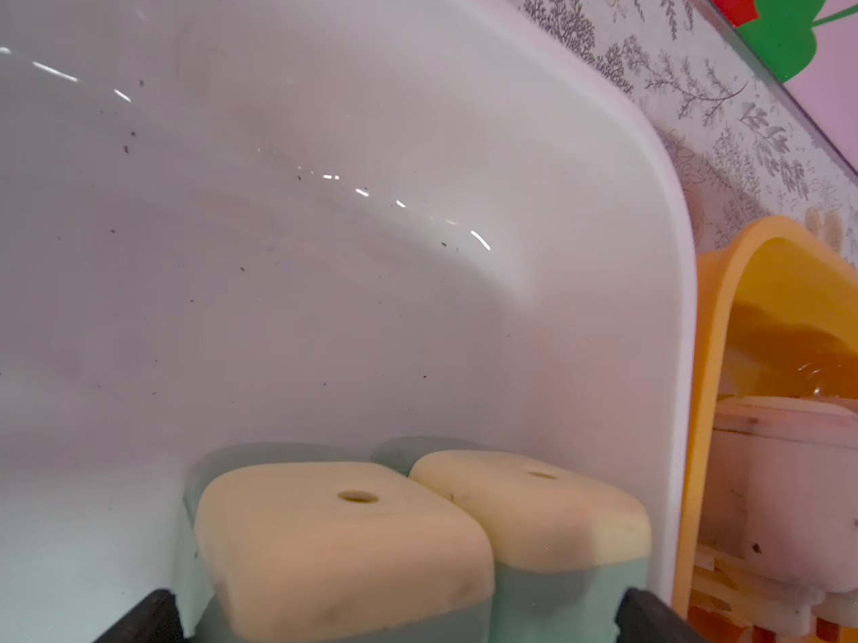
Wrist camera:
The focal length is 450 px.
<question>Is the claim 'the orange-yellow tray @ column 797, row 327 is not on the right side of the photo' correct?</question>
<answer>no</answer>
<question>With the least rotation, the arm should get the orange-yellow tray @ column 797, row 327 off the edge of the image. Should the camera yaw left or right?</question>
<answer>left</answer>
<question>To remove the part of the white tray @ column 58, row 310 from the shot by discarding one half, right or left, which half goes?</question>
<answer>left</answer>
